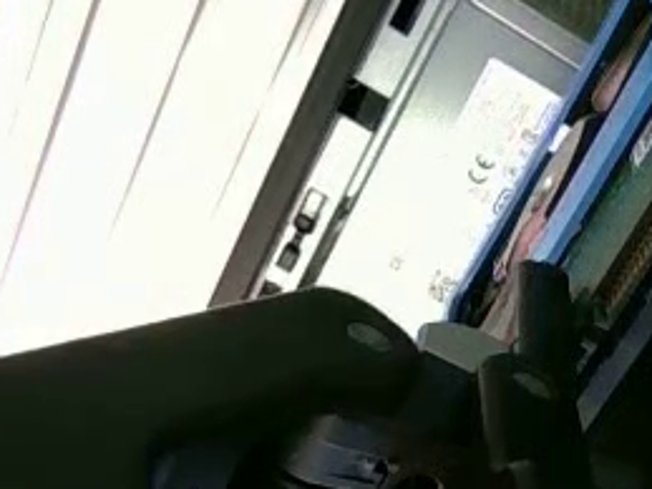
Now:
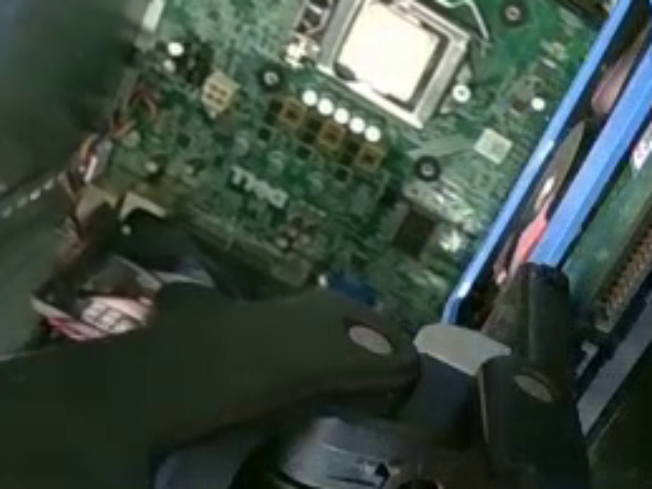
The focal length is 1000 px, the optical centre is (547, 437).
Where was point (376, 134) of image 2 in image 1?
out of view
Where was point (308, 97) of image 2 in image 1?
out of view
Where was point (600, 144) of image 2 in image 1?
moved
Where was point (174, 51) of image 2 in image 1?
hidden
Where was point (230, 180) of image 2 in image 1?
hidden
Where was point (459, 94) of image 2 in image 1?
out of view
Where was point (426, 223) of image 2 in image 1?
out of view
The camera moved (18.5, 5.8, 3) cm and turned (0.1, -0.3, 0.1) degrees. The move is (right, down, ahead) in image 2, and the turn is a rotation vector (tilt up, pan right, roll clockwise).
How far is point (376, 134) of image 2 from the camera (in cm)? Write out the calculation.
Match in image 1: out of view, so can't triangulate
Estimated depth ~ 42.1 cm
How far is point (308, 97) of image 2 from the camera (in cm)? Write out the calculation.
Match in image 1: out of view, so can't triangulate
Estimated depth ~ 41.2 cm
